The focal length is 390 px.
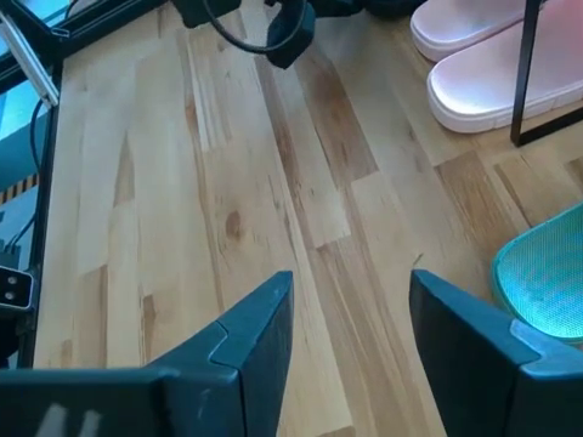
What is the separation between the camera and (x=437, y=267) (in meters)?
0.303

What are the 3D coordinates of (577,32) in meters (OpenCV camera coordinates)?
(0.241, -0.158, 0.312)

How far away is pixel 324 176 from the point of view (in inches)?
15.00

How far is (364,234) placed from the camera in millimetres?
339

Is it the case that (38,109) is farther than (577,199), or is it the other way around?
(38,109)

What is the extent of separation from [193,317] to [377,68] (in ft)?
1.026

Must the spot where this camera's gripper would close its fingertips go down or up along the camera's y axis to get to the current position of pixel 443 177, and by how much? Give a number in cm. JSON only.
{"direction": "up", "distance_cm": 5.4}

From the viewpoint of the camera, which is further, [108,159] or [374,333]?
[108,159]

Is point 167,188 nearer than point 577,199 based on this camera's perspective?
No

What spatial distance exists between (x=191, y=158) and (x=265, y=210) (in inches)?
5.14

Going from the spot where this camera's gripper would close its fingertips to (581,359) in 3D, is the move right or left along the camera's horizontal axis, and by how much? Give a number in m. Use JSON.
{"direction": "right", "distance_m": 0.026}

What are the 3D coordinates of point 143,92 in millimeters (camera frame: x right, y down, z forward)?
(-202, -173, 556)

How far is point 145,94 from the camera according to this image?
1.814 ft

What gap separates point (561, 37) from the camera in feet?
1.038

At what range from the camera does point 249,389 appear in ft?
0.207

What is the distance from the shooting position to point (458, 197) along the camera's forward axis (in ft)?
1.051

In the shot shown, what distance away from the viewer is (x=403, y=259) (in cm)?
31.7

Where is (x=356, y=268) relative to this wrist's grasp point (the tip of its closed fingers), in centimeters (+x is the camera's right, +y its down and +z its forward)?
(3.7, 2.4, 22.2)

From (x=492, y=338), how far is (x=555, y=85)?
0.326m

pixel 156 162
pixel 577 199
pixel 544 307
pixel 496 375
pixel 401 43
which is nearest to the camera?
pixel 496 375

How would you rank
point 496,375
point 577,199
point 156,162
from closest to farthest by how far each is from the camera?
point 496,375 → point 577,199 → point 156,162

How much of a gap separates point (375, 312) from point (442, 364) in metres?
0.233

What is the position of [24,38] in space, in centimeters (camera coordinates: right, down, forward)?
(-40.3, -27.4, 62.2)

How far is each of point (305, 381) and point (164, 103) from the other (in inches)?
15.59

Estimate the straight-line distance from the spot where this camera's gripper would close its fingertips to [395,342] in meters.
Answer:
0.209

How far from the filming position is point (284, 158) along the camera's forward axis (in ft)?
1.345

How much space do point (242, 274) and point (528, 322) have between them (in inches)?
9.32
